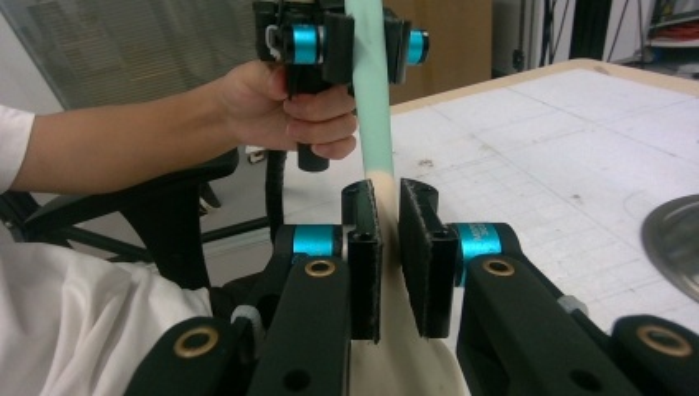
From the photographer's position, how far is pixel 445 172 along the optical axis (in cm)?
38.9

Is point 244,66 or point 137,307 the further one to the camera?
point 137,307

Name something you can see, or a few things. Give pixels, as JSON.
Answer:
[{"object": "handle", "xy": [381, 198]}]

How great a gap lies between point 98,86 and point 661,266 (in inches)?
103.00

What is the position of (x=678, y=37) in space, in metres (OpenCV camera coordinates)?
(2.069, -1.008, 2.247)

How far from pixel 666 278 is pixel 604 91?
362 mm

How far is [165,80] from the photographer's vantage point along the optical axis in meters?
2.166

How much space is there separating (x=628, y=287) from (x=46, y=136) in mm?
497

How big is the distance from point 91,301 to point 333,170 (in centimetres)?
27.3

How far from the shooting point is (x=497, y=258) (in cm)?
6.9

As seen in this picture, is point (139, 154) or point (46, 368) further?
point (139, 154)

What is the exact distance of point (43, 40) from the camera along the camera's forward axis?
6.343ft

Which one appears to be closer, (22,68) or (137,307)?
(137,307)

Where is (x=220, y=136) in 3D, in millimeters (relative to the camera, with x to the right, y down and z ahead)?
(-120, -57, 331)

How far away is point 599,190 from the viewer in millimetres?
314

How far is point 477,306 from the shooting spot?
64mm

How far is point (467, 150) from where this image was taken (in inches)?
16.64

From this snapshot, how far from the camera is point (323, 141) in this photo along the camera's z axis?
266mm
